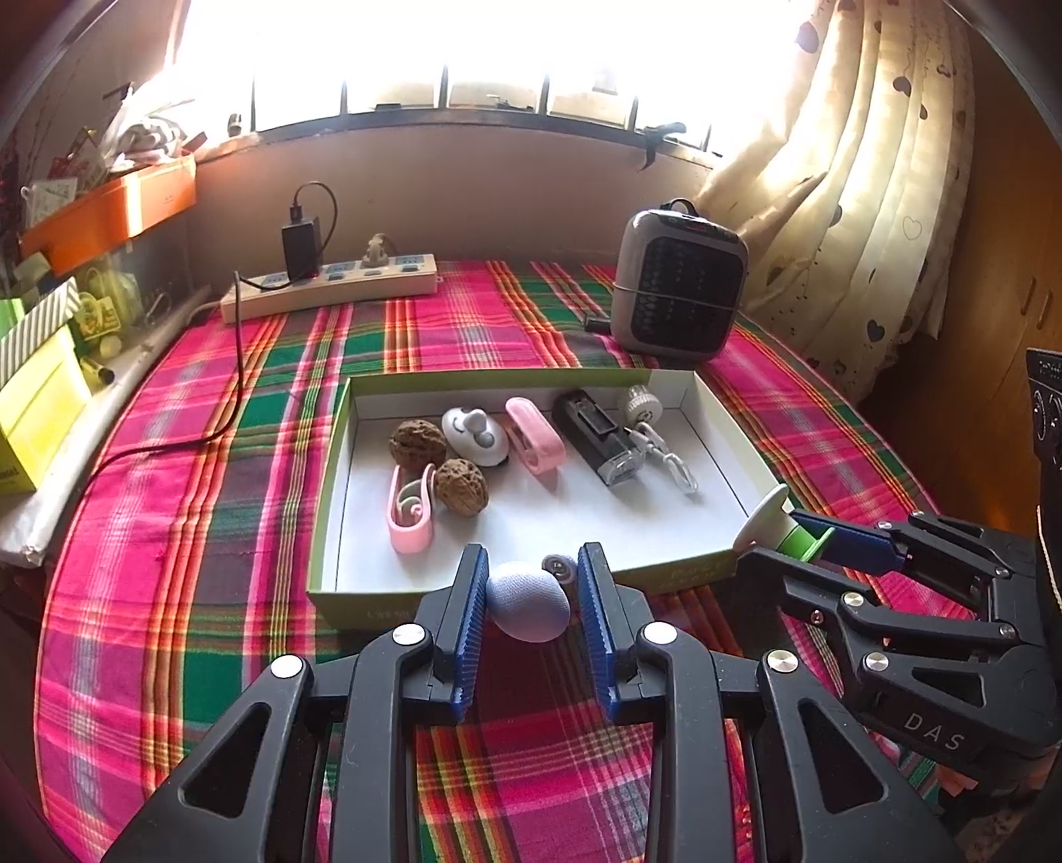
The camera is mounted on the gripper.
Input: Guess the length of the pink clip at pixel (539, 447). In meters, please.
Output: About 0.047 m.
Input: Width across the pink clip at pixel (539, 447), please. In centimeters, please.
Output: I'd put it at 2.8 cm.
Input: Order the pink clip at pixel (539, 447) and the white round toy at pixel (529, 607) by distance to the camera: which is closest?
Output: The white round toy, I think.
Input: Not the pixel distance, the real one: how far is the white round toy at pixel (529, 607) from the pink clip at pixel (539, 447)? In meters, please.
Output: The distance is about 0.130 m.
